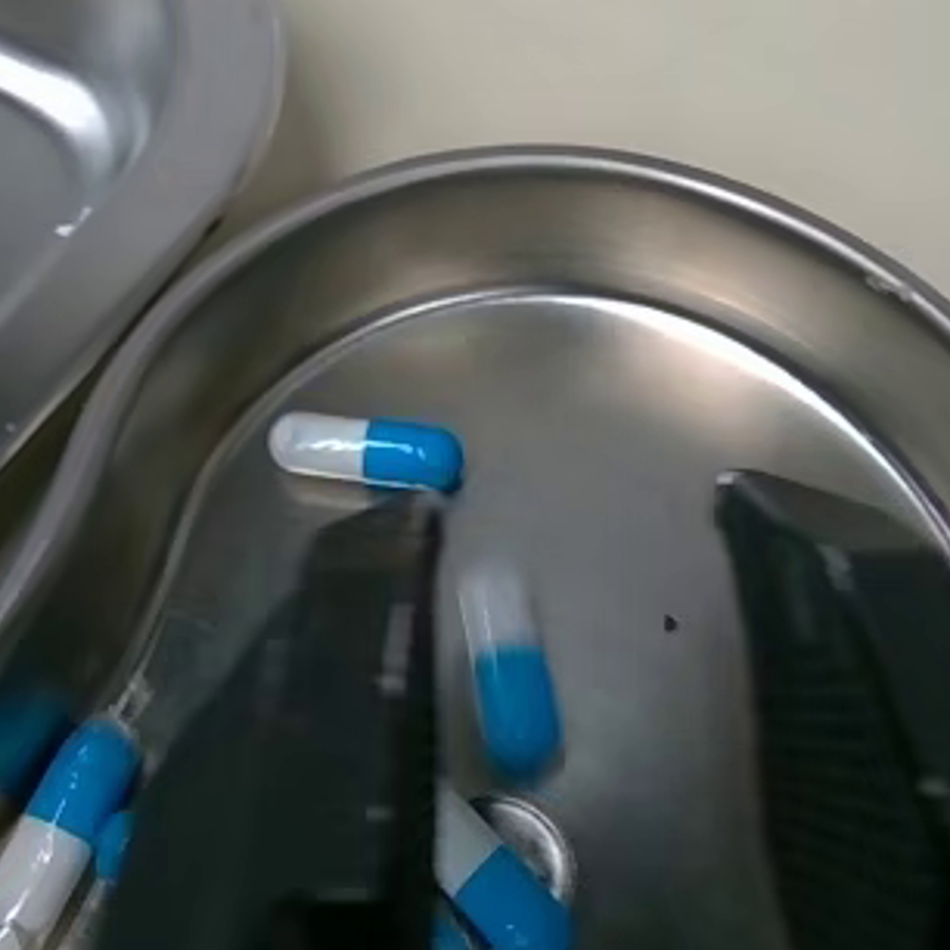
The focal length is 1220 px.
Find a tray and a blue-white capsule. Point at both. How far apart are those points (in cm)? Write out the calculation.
Tray: pixel (628, 330), depth: about 14.4 cm
Blue-white capsule: pixel (386, 454), depth: about 13.8 cm
Gap in the image plane: about 3.2 cm
Depth gap = 14.4 - 13.8 = 0.6 cm
Straight-line distance = sqrt(gap in the image plane^2 + depth gap^2) = sqrt(3.2^2 + 0.6^2) = 3.3 cm
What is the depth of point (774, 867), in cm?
8.9
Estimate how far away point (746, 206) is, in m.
0.136
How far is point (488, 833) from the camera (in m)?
0.119
